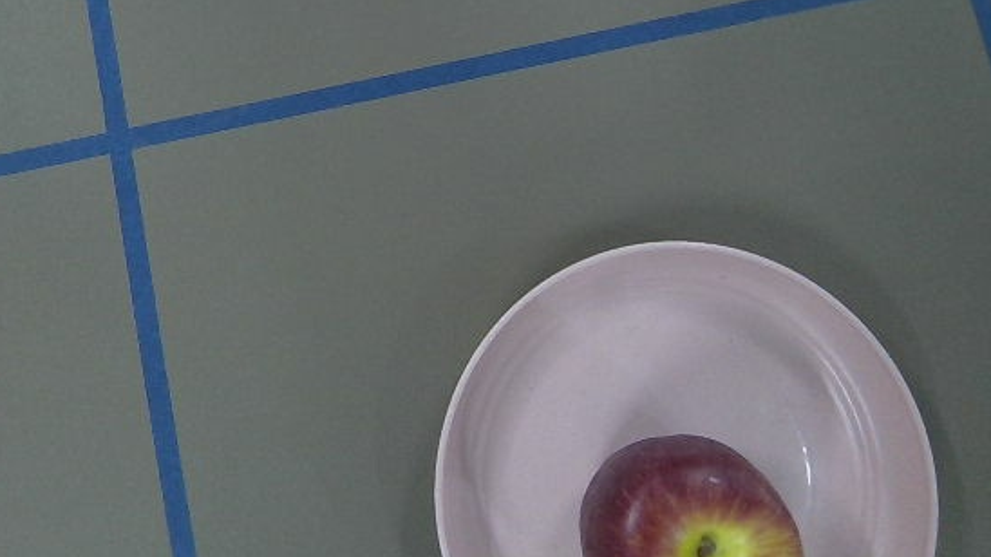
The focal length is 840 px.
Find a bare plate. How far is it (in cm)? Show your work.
Pixel: (648, 340)
Opposite edges: (443, 423), (921, 423)
Size in pixels = 921 − 443 = 478 px
Real size ≈ 19.2 cm
Distance = focal length × real size / size in pixels = 840 × 19.2 / 478 = 33.7 cm
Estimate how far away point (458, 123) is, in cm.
38.2
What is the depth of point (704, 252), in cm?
34.7
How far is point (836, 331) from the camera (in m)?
0.35
